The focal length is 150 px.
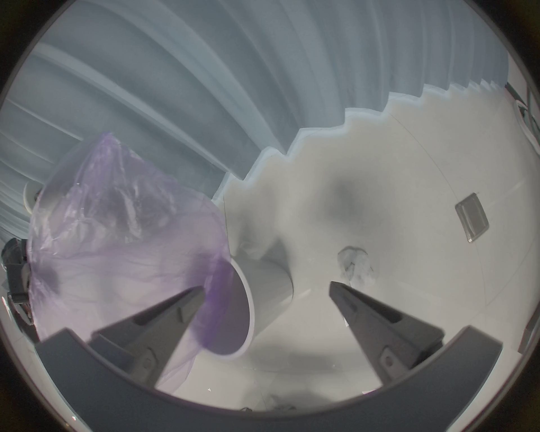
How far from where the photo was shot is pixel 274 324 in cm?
40.5

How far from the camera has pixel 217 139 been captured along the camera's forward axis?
42.1 cm

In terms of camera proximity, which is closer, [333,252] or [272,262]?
[333,252]

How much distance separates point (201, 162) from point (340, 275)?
25.09 inches

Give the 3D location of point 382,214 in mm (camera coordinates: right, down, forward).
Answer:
(310, -7, 332)

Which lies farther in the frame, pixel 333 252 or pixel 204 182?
pixel 204 182

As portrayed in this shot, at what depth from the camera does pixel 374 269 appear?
313 mm

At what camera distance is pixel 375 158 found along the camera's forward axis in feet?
1.204

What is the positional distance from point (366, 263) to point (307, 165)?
0.361 m

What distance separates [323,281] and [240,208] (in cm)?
41.7

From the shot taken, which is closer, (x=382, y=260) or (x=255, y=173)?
(x=382, y=260)

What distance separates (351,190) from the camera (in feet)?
1.283

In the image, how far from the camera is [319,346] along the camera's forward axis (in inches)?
12.55

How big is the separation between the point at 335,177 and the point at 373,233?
0.202 metres

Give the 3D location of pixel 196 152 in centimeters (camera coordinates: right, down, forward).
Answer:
(-28.7, -25.3, 50.9)

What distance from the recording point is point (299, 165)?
0.501 m

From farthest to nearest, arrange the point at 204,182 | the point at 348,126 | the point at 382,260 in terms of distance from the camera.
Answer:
the point at 204,182 > the point at 348,126 > the point at 382,260

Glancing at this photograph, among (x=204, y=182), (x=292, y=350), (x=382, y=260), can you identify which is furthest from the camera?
(x=204, y=182)

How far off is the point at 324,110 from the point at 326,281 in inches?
20.45

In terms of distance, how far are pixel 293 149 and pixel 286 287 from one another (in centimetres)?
48.2

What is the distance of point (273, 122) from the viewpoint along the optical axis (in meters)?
0.394

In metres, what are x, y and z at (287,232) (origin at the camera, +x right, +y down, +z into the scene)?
(0.060, 0.050, 0.467)

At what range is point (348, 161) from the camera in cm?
41.1
